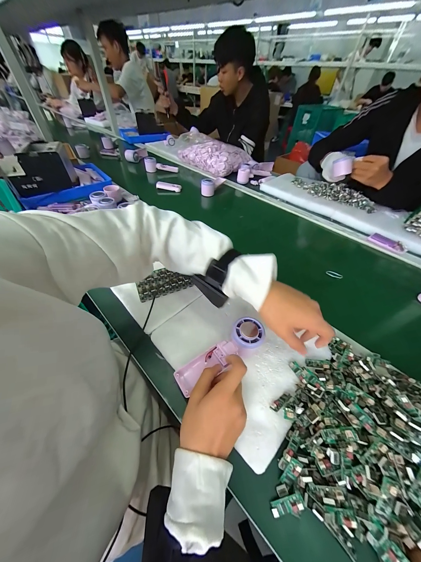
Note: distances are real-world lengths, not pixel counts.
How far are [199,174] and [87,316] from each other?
996 millimetres

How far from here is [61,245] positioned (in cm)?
21.1

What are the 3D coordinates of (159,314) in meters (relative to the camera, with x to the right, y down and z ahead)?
(-0.109, 0.070, 0.397)

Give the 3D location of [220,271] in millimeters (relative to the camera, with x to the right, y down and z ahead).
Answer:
(15, -13, 275)

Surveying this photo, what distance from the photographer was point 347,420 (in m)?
0.256

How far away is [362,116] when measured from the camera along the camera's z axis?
797mm

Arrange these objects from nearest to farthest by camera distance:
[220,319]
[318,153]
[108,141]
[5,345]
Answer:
[5,345] → [220,319] → [318,153] → [108,141]

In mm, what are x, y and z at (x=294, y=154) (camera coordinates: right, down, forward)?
(604, -916, 1349)

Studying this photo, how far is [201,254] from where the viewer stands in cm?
27.8

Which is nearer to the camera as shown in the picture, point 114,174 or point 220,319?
point 220,319

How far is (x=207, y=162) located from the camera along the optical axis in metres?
0.931

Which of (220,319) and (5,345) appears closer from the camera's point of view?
(5,345)

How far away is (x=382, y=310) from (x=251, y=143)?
124.0 cm

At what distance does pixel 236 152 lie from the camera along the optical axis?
3.081 ft

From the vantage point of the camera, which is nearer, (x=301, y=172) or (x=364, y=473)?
(x=364, y=473)

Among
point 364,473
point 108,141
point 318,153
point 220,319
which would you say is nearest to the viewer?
point 364,473

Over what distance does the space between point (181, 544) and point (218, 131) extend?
191.8 cm

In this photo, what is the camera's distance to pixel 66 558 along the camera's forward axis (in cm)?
16.2

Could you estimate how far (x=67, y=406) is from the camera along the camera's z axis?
204mm

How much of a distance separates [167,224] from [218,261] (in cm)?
9.7

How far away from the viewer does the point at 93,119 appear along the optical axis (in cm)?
145.7

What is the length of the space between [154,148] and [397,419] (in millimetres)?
1455

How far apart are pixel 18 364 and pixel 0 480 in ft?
0.270
